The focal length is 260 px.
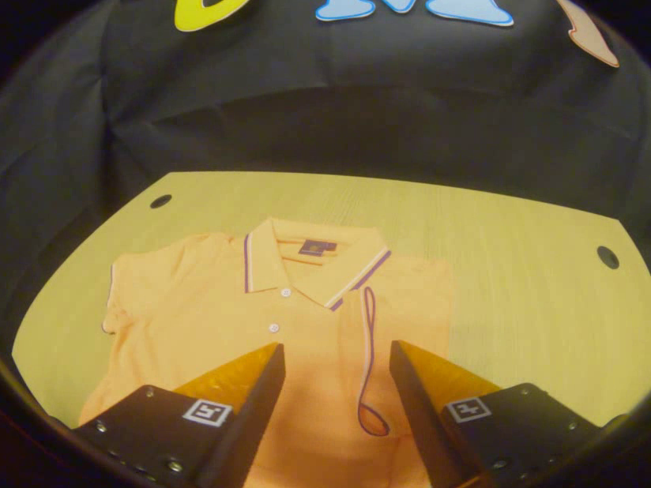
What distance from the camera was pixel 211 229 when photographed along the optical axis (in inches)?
13.82

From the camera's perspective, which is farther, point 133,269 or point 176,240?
point 176,240

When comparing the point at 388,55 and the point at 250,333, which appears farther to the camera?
the point at 388,55

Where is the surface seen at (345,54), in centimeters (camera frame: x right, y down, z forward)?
(2.9, -35.4, 30.6)

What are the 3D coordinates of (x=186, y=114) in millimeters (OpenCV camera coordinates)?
(-343, -355, 473)

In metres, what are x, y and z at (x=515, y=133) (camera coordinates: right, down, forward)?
(0.321, -0.211, 0.300)

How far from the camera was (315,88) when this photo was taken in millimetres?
364

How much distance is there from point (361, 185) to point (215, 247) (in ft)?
0.85

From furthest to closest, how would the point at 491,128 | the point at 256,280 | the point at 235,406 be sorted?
the point at 491,128 > the point at 256,280 > the point at 235,406

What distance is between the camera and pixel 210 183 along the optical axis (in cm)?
48.8

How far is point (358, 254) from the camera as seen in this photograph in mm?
276

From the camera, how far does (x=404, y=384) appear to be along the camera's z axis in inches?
4.46

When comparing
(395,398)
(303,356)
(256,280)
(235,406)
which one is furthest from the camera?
(256,280)

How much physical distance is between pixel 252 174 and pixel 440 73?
0.42 meters

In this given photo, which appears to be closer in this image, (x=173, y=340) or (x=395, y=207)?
(x=173, y=340)

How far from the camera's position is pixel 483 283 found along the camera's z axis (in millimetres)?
231

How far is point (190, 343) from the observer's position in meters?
0.20

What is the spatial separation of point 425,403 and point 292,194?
0.38 meters

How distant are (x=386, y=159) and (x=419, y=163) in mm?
61

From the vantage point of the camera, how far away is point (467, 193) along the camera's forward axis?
378 millimetres

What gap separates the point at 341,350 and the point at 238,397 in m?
0.12

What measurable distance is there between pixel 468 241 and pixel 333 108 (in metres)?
0.33

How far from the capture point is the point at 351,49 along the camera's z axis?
0.972 feet
